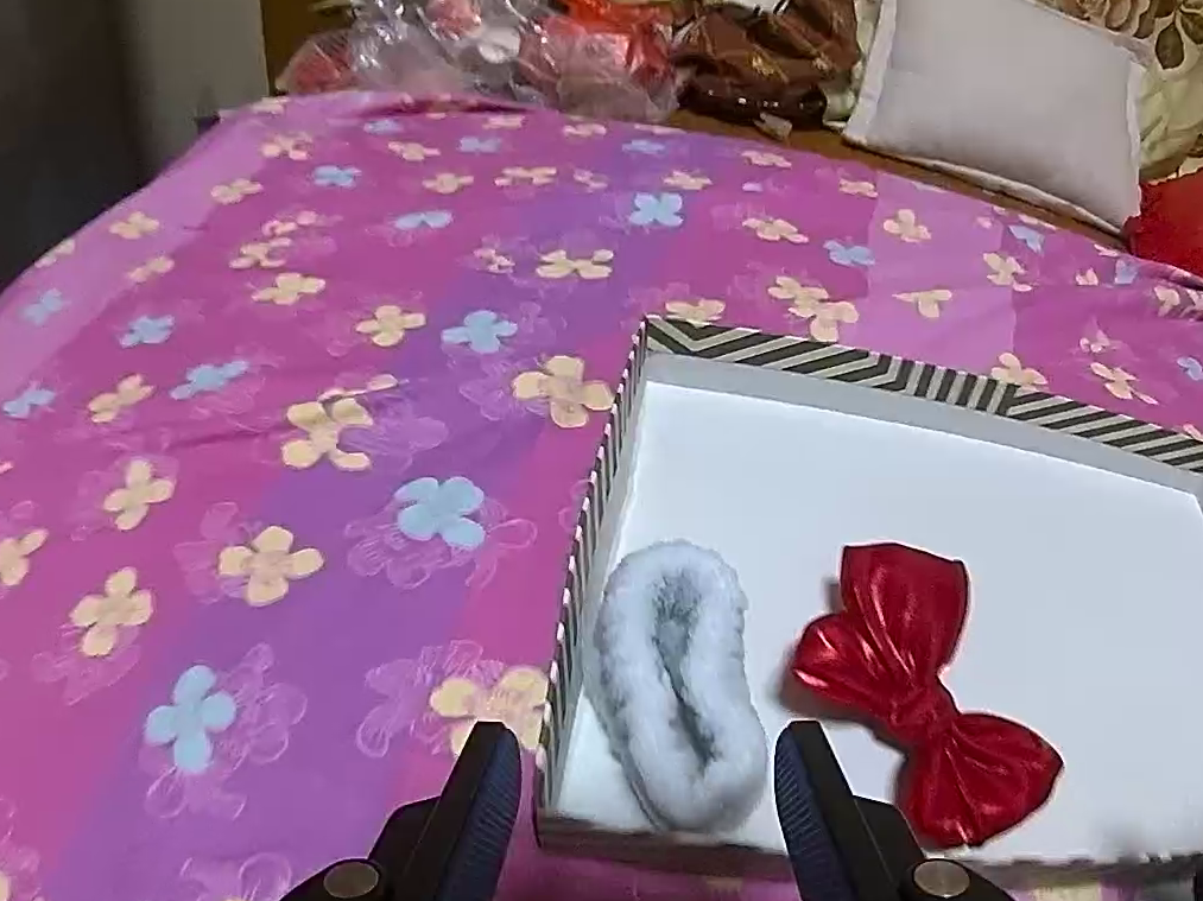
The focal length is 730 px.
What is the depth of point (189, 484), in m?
0.276
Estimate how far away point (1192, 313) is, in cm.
48.6
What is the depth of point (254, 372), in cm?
32.9
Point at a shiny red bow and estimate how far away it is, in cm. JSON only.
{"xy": [923, 692], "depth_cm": 21.8}
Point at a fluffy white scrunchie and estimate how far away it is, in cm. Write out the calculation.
Position in the image: (678, 692)
Edge pixels: (647, 544), (695, 834)
Span in the image = √((695 - 647)² + (834 - 544)²) = 294 px
Real span ≈ 8.1 cm
Distance = focal length × real span / span in the image = 730 × 8.1 / 294 = 20.1 cm
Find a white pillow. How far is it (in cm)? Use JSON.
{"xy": [1000, 71], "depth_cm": 68.7}
